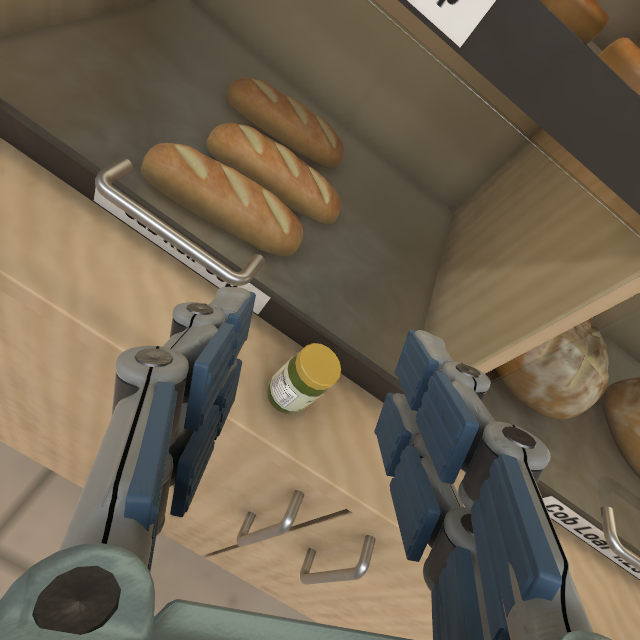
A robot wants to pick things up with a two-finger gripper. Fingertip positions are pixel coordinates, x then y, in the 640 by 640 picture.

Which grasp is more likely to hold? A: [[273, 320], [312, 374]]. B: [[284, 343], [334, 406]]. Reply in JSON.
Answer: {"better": "B", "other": "finger_hits_object"}

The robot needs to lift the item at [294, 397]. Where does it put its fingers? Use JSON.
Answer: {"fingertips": [[282, 351], [327, 404]]}

